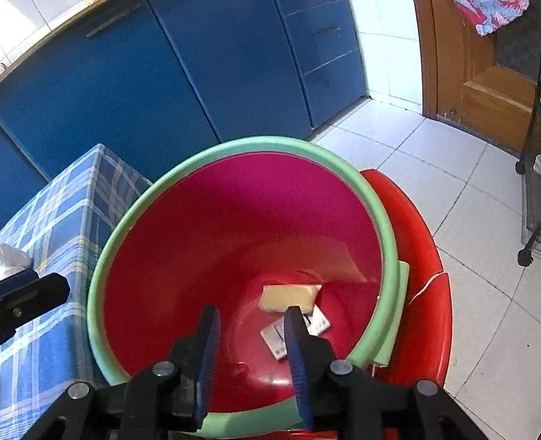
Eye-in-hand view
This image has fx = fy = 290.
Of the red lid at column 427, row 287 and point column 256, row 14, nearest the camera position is the red lid at column 427, row 287.
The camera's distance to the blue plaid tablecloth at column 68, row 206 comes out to 292 millimeters.
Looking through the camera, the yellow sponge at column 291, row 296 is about 399 millimeters away.
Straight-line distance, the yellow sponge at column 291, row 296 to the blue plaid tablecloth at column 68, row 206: 326 millimeters.
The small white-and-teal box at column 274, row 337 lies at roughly 372 millimeters from the camera.
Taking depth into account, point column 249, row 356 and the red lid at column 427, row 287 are 278 millimeters apart.
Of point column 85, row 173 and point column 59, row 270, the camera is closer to point column 59, row 270.
